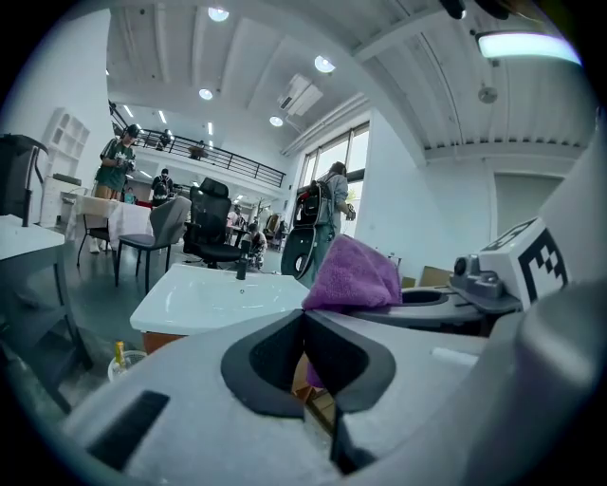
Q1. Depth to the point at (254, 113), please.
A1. From where the picture was taken, the point at (254, 113) is about 422.9 centimetres away.

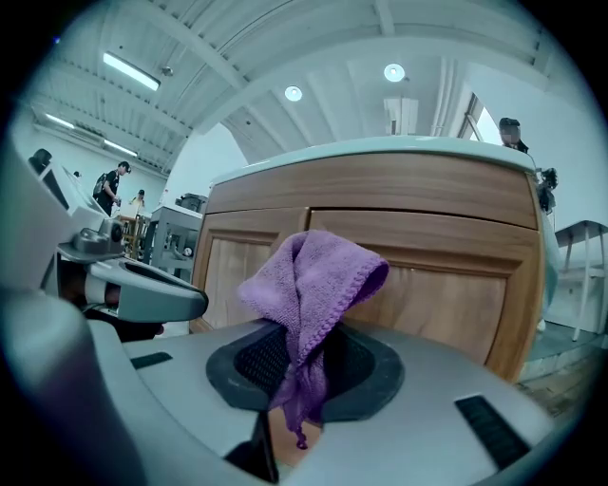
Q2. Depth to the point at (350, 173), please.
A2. From where the picture was taken, the point at (350, 173) is about 15.0 centimetres away.

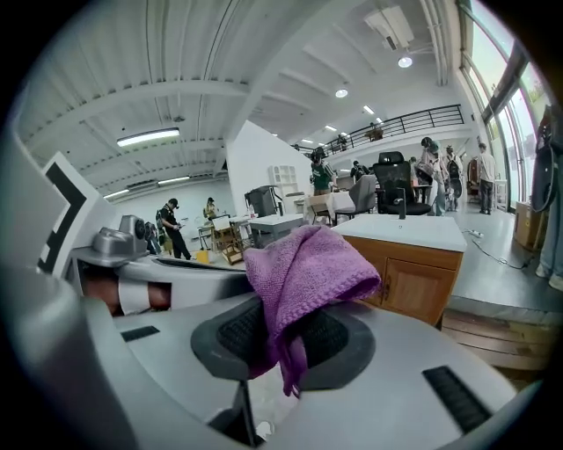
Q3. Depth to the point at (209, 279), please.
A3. From where the picture was taken, the point at (209, 279) is about 8.2 centimetres away.

